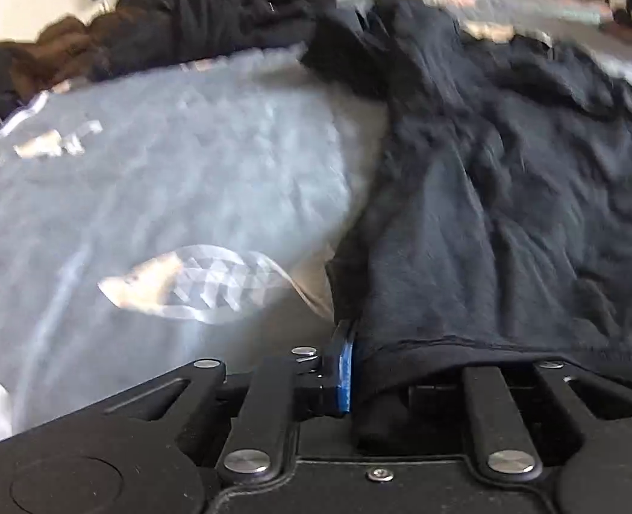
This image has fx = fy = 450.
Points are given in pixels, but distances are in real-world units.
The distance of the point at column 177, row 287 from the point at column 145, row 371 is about 6cm.
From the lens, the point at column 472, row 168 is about 29cm away.
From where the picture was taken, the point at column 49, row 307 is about 24cm away.
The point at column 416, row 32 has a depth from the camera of 45cm.
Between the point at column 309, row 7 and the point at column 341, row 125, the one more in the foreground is the point at column 341, row 125.
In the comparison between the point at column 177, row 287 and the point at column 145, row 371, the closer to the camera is the point at column 145, row 371.
